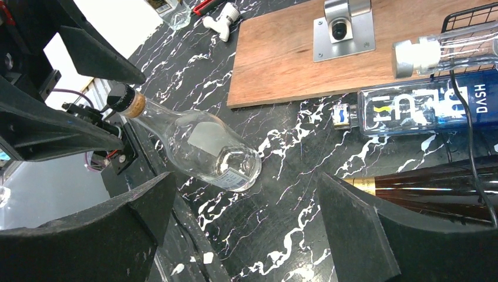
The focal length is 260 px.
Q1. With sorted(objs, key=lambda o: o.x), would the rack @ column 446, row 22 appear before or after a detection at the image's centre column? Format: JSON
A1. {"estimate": "after"}

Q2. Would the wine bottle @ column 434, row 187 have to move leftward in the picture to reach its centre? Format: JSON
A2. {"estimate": "yes"}

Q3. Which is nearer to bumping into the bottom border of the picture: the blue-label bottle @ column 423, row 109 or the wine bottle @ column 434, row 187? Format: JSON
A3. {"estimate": "the wine bottle"}

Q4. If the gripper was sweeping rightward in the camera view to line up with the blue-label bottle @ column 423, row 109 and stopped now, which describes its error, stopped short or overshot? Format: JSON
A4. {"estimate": "stopped short"}

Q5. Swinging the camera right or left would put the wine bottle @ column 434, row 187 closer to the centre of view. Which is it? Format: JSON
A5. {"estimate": "right"}

